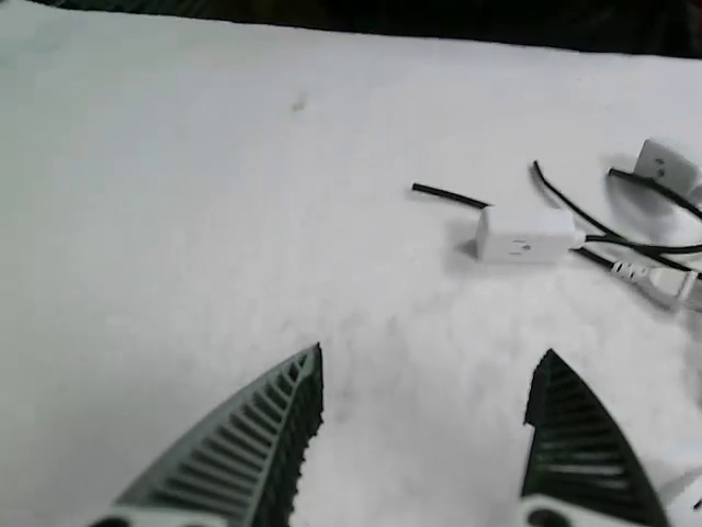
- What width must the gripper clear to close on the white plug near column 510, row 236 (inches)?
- 1.0 inches
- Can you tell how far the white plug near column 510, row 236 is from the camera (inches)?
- 9.3 inches
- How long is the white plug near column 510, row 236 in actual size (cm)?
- 5.2 centimetres
